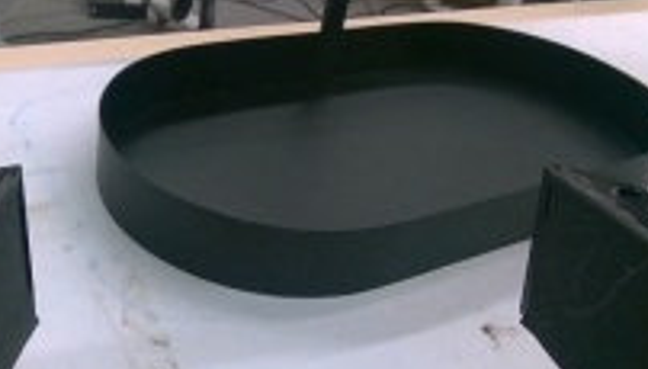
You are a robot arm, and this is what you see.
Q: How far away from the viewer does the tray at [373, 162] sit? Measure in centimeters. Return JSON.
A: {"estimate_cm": 34.2}
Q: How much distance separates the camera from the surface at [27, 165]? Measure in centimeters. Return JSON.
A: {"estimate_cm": 28.6}
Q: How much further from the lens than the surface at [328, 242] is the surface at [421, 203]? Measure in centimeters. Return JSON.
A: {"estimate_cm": 8.0}
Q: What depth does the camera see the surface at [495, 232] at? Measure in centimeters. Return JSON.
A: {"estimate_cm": 28.9}
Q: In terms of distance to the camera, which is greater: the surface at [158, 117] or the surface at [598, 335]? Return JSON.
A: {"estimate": "surface at [158, 117]"}
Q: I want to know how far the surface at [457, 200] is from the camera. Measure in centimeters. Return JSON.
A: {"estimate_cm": 32.6}
